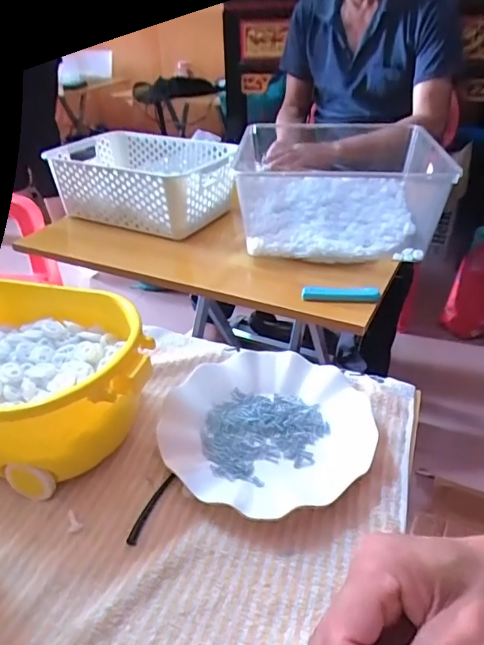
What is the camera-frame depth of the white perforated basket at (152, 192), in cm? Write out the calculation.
Edges: (42, 158), (233, 181)
True size across the view ≈ 34.5 cm
Apparent size = √((233 − 42)² + (181 − 158)²) = 192 px
Focal length ≈ 490 px
Distance from the camera = focal length × true size / apparent size = 490 × 34.5 / 192 = 88.0 cm
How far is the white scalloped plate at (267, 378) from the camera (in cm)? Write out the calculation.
Edges: (156, 435), (378, 435)
True size across the view ≈ 19.7 cm
Apparent size = 378 − 156 = 222 px
Distance from the camera = focal length × true size / apparent size = 490 × 19.7 / 222 = 43.5 cm
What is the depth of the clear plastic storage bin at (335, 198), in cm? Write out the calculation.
Edges: (232, 172), (461, 172)
True size across the view ≈ 36.2 cm
Apparent size = 461 − 232 = 229 px
Distance from the camera = focal length × true size / apparent size = 490 × 36.2 / 229 = 77.5 cm
